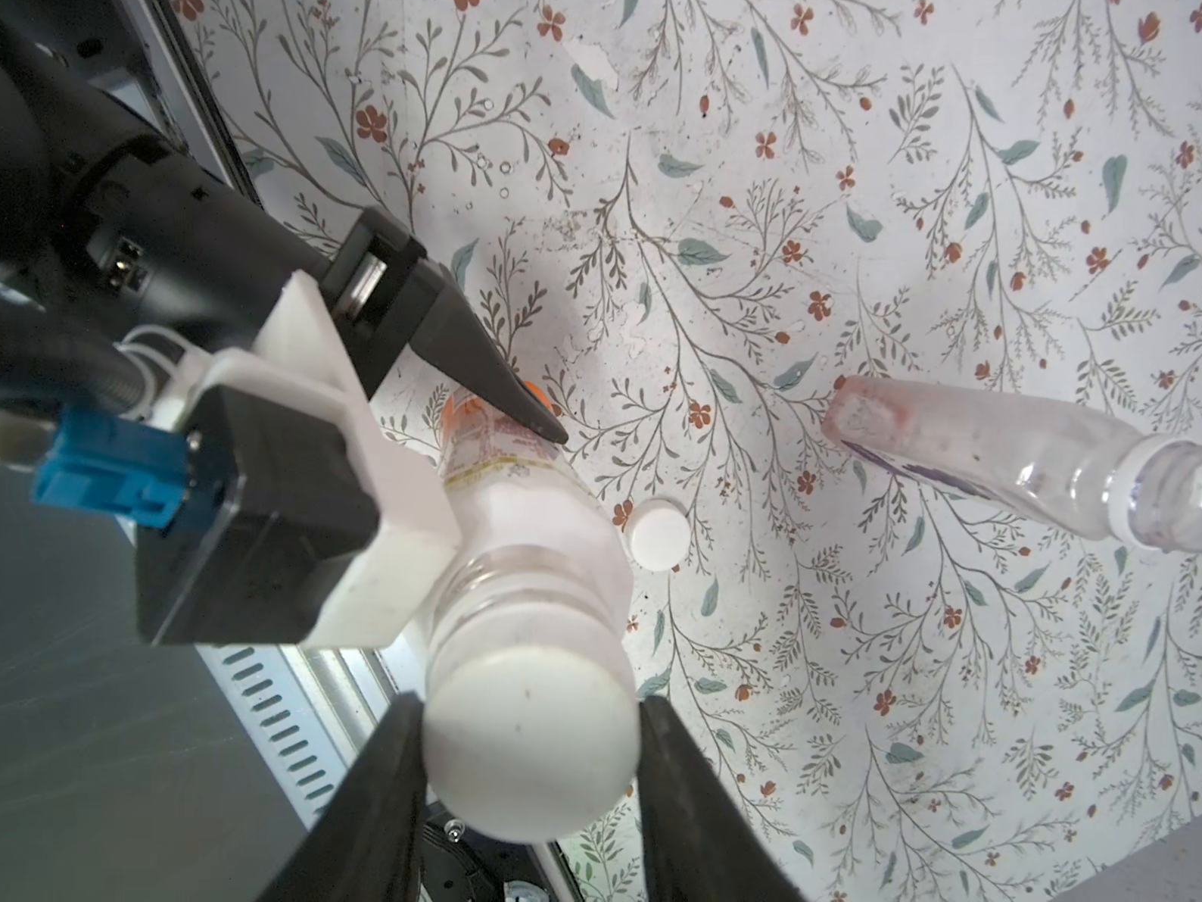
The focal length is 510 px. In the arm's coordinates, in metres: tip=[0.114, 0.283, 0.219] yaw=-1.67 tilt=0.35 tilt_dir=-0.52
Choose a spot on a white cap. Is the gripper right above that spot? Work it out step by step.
White cap: pixel (530, 747)
Spot straight below the gripper: (534, 728)
Error right in the image ≈ -0.002 m
Error up in the image ≈ 0.004 m
Image right, in the arm's axes = (cos(yaw), sin(yaw)) = (cos(-1.67), sin(-1.67)) = (-0.099, -0.995)
Image up, in the arm's axes = (-sin(yaw), cos(yaw)) = (0.995, -0.099)
Move = error right × image right + error up × image up = -0.002 × (-0.099, -0.995) + 0.004 × (0.995, -0.099) = (0.004, 0.002) m
New position = tip + move = (0.114, 0.283) + (0.004, 0.002) = (0.118, 0.285) m
Distance to move = √(0.004² + 0.002²) = 0.004 m
Lined up (within 0.02 m)? 0.004 < 0.02, so yes
